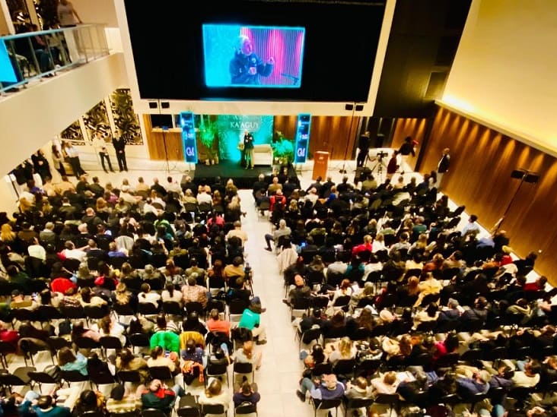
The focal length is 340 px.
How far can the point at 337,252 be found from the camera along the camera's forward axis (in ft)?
25.8

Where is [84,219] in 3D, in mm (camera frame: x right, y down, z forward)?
(-4806, 281, 8206)

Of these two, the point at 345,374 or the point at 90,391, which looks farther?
the point at 345,374

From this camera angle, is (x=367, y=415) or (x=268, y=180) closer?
(x=367, y=415)

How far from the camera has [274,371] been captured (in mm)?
6144

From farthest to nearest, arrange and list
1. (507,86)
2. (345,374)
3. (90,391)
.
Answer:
1. (507,86)
2. (345,374)
3. (90,391)

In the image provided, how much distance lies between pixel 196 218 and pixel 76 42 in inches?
269

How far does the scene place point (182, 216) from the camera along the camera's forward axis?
9.12m

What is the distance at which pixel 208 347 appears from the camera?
21.0 ft

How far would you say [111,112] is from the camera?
539 inches

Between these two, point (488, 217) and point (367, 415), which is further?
point (488, 217)

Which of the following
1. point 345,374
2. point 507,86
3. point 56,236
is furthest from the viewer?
point 507,86

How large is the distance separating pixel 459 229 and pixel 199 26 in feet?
35.8

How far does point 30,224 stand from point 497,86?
560 inches

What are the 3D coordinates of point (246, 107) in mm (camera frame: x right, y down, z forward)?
(-1204, -3839, 12707)

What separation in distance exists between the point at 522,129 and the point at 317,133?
7129 mm

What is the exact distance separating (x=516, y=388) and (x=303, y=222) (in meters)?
5.08

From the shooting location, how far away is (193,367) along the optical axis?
5201 millimetres

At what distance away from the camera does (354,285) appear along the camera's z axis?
7.36 meters

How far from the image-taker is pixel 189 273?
685cm

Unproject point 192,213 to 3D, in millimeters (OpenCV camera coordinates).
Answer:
(-2661, 163, 10275)

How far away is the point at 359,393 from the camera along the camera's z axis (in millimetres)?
5038

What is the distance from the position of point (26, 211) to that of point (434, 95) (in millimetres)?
14449
